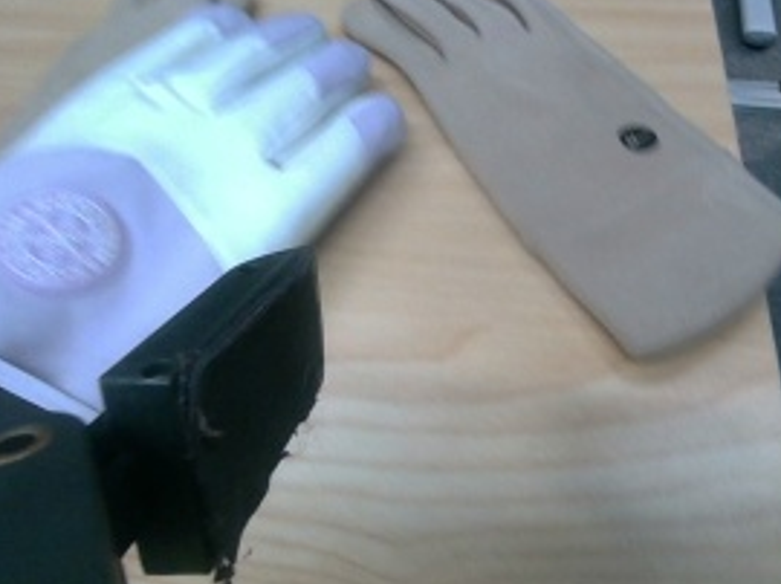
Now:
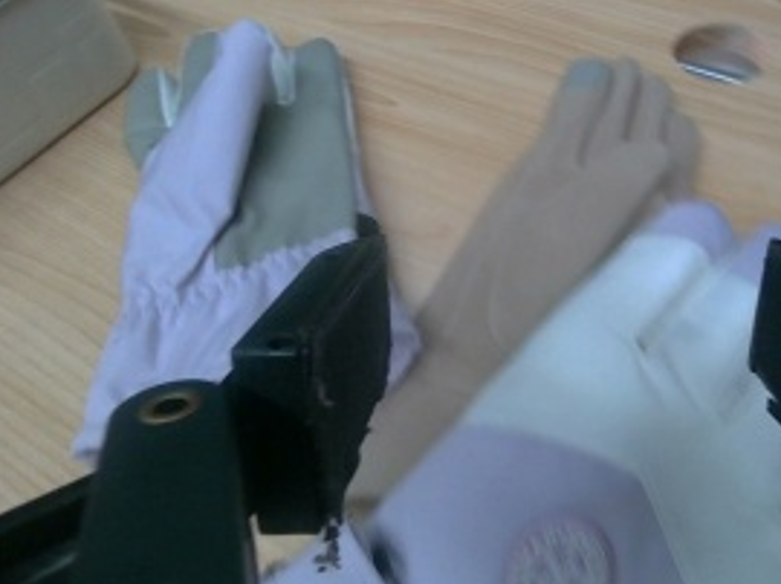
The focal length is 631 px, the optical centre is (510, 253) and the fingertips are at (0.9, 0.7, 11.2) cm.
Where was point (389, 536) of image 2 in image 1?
out of view
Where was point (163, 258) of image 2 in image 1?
out of view
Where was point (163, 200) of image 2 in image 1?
out of view
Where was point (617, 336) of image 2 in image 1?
[121, 79]
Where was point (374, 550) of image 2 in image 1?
out of view
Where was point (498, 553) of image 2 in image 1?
out of view
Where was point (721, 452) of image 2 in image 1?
[217, 133]
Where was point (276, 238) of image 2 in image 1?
out of view
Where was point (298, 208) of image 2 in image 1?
out of view
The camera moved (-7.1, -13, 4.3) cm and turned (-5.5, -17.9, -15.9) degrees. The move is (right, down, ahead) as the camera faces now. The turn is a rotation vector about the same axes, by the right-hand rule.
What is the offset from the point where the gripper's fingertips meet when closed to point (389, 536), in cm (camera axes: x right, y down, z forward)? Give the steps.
In image 1: out of view, so can't triangulate
Depth ~ 16.6 cm
Right of the camera = (x - centre x) * depth / focal length = (389 - 510) * 16.6 / 631 = -3.2 cm
Down from the camera = (y - centre y) * depth / focal length = (536 - 253) * 16.6 / 631 = 7.4 cm
Offset = (right, down, depth) - fingertips = (-3.2, 7.4, 16.6) - (0.9, 0.7, 11.2) = (-4.1, 6.7, 5.4) cm
Between the fingers? no
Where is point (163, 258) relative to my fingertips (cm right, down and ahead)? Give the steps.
In image 1: out of view, so can't triangulate
Depth ~ 24.3 cm
Right of the camera = (x - centre x) * depth / focal length = (163 - 510) * 24.3 / 631 = -13.4 cm
Down from the camera = (y - centre y) * depth / focal length = (258 - 253) * 24.3 / 631 = 0.2 cm
Offset = (right, down, depth) - fingertips = (-13.4, 0.2, 24.3) - (0.9, 0.7, 11.2) = (-14.3, -0.5, 13.1) cm
Between the fingers? no
